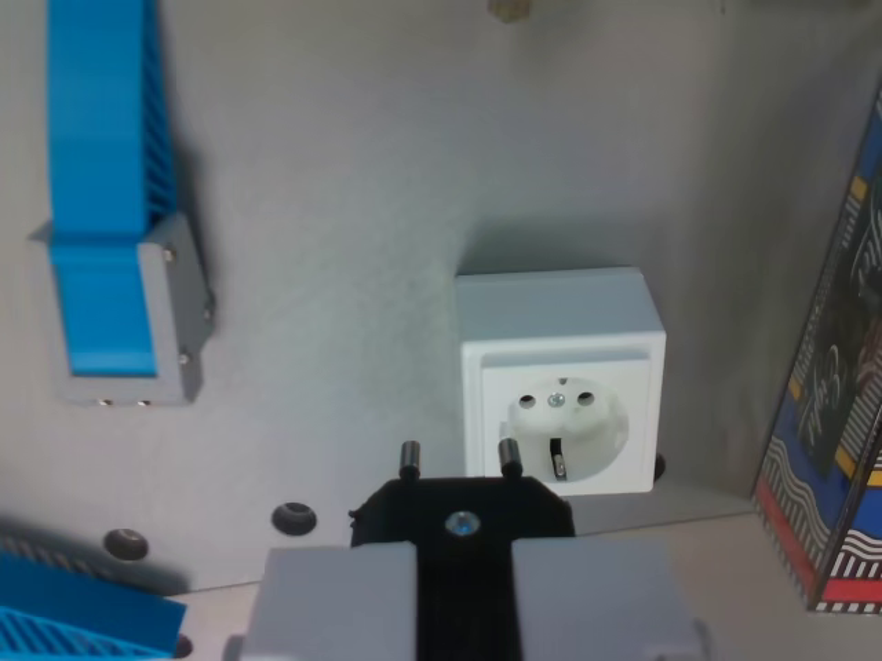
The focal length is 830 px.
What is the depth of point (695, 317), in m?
0.294
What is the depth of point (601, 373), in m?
0.248
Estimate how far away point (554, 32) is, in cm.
24.8
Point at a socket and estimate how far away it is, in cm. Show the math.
Pixel: (561, 350)
Endpoints: (558, 273), (569, 494)
Size in the image = √((569 - 558)² + (494 - 273)²) = 221 px
True size ≈ 7.3 cm
Depth = focal length × true size / size in the image = 830 × 7.3 / 221 = 27.4 cm
